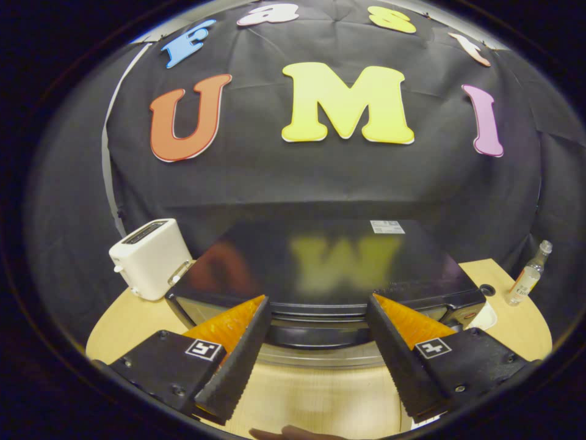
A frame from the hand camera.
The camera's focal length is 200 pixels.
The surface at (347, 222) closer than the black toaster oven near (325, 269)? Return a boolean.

false

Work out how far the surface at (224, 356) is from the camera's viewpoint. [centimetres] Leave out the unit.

6.5

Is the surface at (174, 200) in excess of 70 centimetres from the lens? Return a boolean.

false

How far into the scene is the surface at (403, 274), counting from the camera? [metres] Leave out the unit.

0.170

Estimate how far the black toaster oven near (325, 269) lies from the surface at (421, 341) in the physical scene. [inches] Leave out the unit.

5.5

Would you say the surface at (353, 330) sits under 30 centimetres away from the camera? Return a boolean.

true

